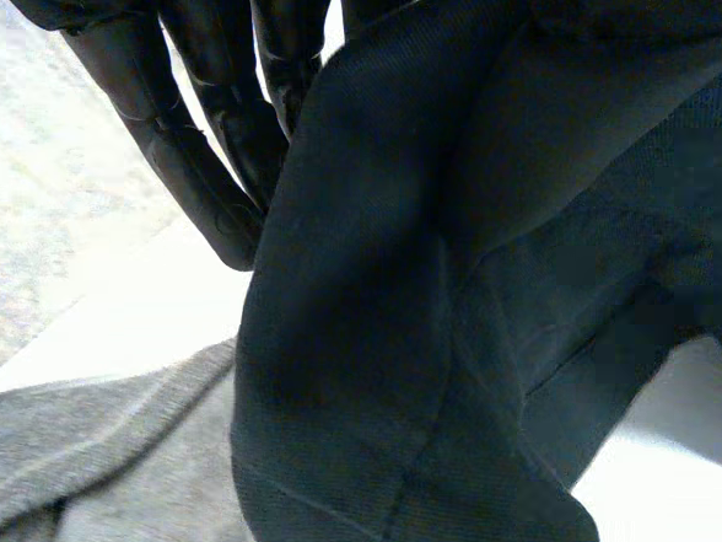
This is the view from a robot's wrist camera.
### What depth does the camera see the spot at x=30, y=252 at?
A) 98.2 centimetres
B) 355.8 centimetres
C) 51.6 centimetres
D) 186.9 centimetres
C) 51.6 centimetres

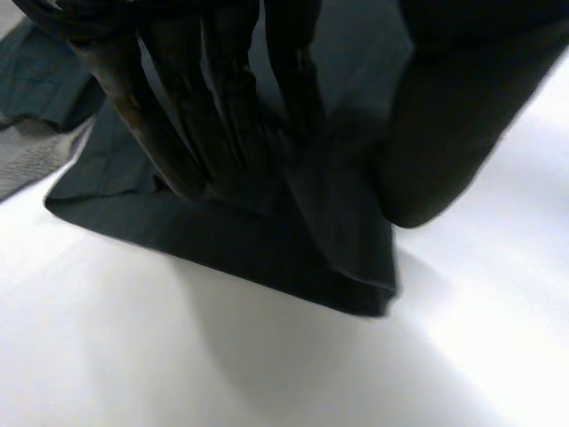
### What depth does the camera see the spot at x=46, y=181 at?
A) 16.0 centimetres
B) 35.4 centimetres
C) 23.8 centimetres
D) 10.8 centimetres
C) 23.8 centimetres

